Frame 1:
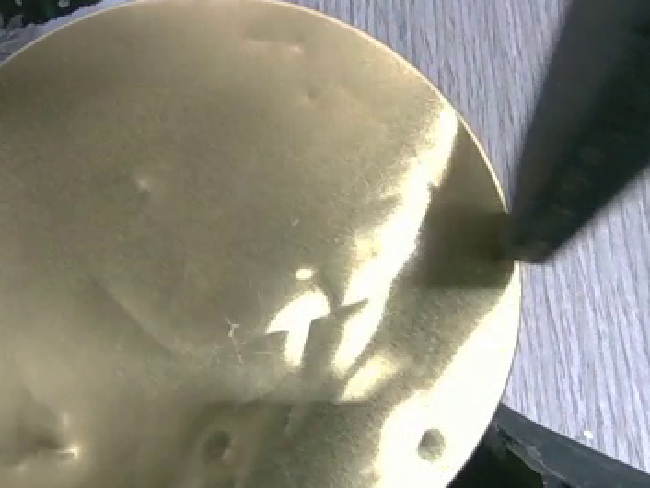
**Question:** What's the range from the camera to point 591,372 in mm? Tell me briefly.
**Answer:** Looking through the camera, point 591,372 is about 162 millimeters away.

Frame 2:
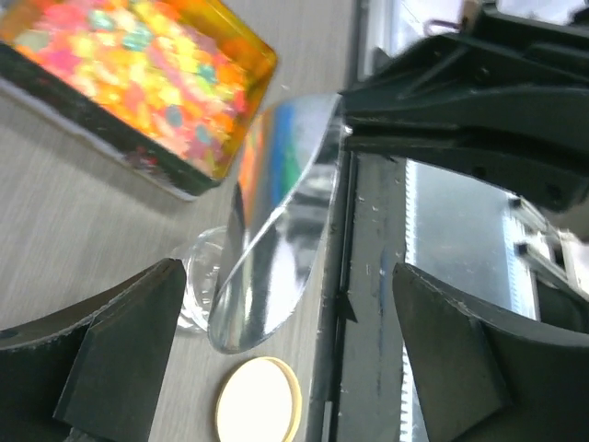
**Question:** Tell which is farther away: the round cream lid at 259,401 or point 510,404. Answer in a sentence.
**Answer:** Comparing point 510,404 and the round cream lid at 259,401, the more distant object is the round cream lid at 259,401.

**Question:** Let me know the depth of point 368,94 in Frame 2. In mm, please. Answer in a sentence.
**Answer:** Point 368,94 in Frame 2 appears at a camera distance of 181 millimeters.

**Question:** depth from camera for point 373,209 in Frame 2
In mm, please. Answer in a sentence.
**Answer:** Point 373,209 in Frame 2 appears at a camera distance of 491 millimeters.

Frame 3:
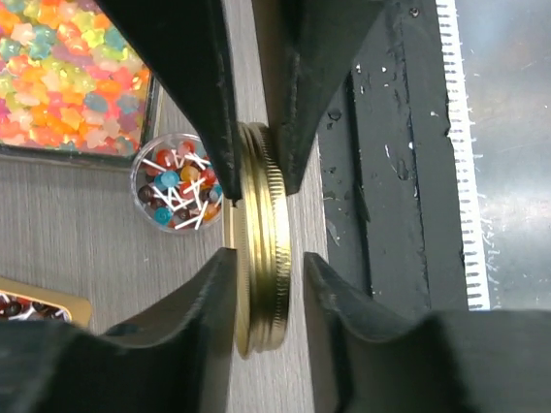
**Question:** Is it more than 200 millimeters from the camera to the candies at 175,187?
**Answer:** Yep.

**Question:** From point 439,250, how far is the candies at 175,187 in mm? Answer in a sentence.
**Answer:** The direct distance between point 439,250 and the candies at 175,187 works out to 271 millimeters.

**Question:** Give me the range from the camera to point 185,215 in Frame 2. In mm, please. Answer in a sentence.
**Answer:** Looking through the camera, point 185,215 in Frame 2 is about 316 millimeters away.

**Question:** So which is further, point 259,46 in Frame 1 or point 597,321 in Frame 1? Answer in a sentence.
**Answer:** Out of point 259,46 in Frame 1 and point 597,321 in Frame 1, the one further from the camera is point 597,321 in Frame 1.

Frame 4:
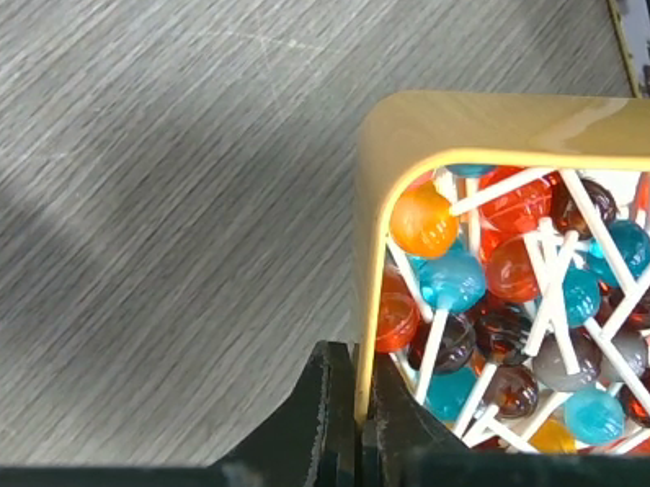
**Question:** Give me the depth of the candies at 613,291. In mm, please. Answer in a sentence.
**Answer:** The distance from the camera to the candies at 613,291 is 155 millimeters.

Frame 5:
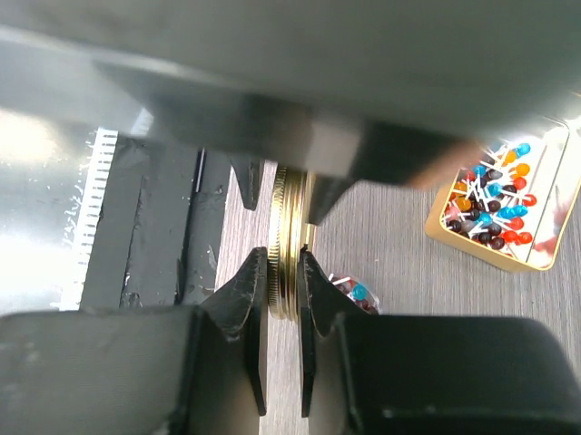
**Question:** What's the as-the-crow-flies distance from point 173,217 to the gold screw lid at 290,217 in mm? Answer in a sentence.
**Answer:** Measured in 3D, the distance from point 173,217 to the gold screw lid at 290,217 is 305 millimeters.

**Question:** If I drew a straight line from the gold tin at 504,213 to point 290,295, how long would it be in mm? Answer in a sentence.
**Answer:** In the real scene, the gold tin at 504,213 and point 290,295 are separated by 337 millimeters, point to point.

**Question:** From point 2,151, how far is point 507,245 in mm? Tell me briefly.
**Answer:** Going straight from point 2,151 to point 507,245 covers 595 millimeters.

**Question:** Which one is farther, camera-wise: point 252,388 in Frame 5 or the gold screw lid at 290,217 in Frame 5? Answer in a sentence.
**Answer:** Between point 252,388 in Frame 5 and the gold screw lid at 290,217 in Frame 5, the object deeper in the scene is the gold screw lid at 290,217 in Frame 5.

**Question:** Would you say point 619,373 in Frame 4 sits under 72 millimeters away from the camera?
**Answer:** Nope.

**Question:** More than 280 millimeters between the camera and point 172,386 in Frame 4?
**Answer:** Nope.

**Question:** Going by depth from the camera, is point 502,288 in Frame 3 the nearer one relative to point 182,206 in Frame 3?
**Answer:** Nope.

